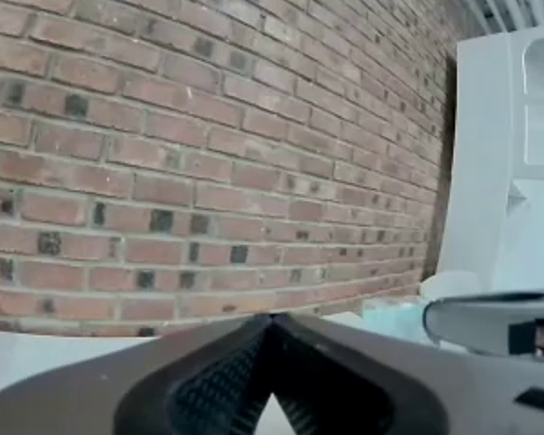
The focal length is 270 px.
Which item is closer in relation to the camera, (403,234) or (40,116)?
(40,116)

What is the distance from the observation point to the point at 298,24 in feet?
1.88

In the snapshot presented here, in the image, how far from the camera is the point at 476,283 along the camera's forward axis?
86.0 centimetres

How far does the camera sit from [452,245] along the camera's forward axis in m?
1.04

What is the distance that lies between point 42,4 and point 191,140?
36.5 cm

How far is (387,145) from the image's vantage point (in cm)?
84.5

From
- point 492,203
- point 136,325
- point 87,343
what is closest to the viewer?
point 87,343

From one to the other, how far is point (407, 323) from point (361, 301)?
0.78 m

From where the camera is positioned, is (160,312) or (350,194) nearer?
(160,312)

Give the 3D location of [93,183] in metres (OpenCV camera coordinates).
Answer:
(-0.300, -0.050, 0.405)

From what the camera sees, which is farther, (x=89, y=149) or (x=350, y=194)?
(x=350, y=194)

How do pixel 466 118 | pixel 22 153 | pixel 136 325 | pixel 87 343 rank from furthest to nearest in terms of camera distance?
pixel 466 118
pixel 136 325
pixel 87 343
pixel 22 153

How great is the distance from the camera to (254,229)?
0.61m

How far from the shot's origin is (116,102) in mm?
399

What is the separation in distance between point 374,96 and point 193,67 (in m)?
0.58

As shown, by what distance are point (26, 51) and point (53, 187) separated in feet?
0.76

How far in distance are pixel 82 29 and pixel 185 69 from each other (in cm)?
19.9

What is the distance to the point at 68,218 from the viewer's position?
0.39 metres

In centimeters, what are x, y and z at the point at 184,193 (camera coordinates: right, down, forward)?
(-16.7, -4.5, 50.0)

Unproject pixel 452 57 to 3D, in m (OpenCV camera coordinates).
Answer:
(0.936, -0.791, 1.107)

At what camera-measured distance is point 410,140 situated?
931 mm

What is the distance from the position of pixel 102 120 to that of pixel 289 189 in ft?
1.38

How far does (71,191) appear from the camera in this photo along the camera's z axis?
0.39 metres
